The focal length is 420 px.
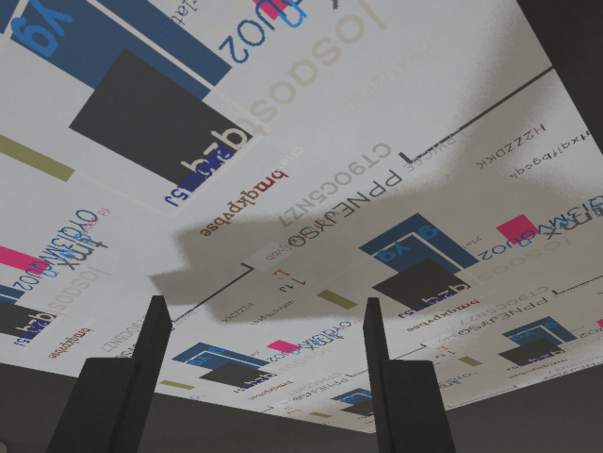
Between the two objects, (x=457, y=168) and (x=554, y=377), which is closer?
(x=457, y=168)

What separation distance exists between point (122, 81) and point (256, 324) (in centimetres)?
10.7

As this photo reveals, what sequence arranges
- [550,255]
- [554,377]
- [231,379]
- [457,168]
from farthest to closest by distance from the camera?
[554,377], [231,379], [550,255], [457,168]

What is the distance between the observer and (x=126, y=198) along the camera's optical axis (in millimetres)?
106

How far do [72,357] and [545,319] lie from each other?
0.658ft

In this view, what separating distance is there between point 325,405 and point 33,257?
19.0 cm

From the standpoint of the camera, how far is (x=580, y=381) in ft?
0.858

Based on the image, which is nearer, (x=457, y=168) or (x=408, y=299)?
(x=457, y=168)

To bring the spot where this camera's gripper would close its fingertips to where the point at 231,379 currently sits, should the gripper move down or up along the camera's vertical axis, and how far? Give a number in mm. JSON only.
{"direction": "down", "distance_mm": 48}

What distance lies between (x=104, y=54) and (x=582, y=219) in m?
0.135

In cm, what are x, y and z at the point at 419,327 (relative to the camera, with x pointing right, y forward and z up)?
(5.0, 17.9, -4.2)

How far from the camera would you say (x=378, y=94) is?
88 mm

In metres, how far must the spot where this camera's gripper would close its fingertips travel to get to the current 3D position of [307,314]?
0.028

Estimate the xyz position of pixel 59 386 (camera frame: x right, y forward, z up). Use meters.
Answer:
(-0.113, 0.198, -0.075)

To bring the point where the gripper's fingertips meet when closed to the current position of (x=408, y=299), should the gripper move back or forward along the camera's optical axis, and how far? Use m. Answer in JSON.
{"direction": "forward", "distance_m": 0.021}

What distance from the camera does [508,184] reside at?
0.372ft

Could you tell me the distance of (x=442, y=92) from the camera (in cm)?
8.9

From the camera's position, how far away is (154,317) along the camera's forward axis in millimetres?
126

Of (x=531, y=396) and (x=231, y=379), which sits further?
(x=531, y=396)

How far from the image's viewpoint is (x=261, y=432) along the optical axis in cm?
29.3

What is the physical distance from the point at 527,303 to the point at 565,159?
0.082 meters

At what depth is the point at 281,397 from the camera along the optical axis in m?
0.237

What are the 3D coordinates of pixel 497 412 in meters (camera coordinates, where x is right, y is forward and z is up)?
(0.140, 0.304, -0.134)

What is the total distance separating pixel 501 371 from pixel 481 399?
0.171 ft

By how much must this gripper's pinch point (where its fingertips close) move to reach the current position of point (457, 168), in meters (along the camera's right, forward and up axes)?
(0.051, -0.031, 0.042)

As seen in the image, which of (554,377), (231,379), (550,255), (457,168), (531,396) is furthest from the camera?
(531,396)

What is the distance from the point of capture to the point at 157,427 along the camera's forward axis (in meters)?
0.262
